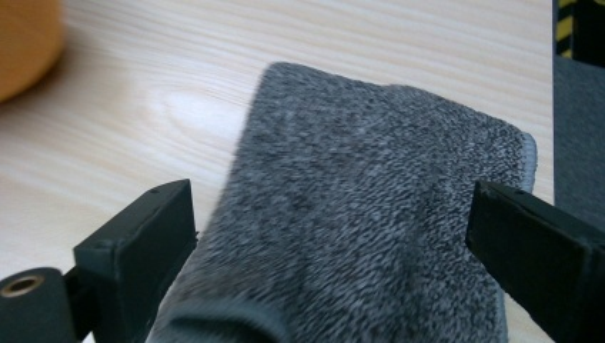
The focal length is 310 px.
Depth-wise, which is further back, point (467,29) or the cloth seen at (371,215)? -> Point (467,29) is further away.
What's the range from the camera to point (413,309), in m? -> 0.110m from the camera.
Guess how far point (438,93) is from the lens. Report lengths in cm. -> 18.2cm.
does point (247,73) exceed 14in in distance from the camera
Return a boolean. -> false
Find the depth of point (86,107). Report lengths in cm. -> It's roughly 17.0cm from the lens.
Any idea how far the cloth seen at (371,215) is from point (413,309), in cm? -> approx 3.6cm
